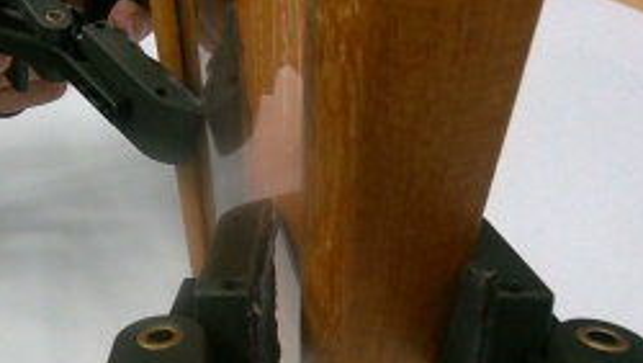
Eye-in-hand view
The distance from the camera to the surface at [189, 39] is 16.0cm.
The estimated depth of the surface at [479, 14] from the camera is 5.9cm.
Looking through the camera, the surface at [189, 24] is about 15.4cm away.
Between the surface at [276, 104] and the surface at [502, 160], the one that lies farther from the camera is the surface at [502, 160].
The distance from the camera to the surface at [24, 45] is 15.0cm.
The surface at [317, 104] appears at a camera distance of 6.4cm.
From the surface at [24, 45] to the surface at [502, 160] it is 24.6cm.
